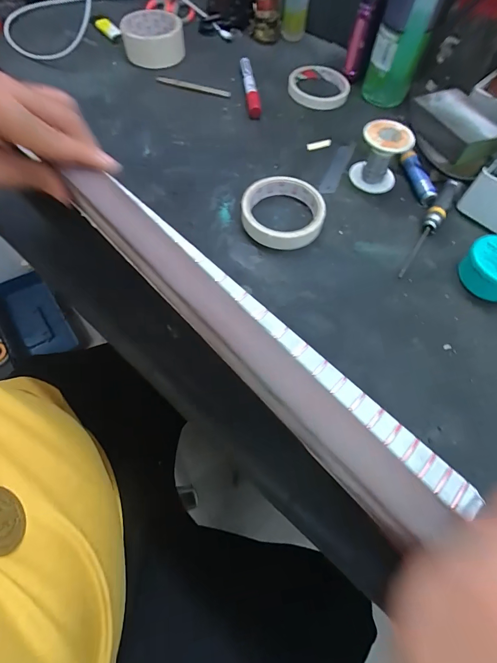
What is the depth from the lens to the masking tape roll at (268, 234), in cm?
35.9
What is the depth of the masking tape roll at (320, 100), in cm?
48.2
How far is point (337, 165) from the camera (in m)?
0.41
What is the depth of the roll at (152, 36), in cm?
50.4
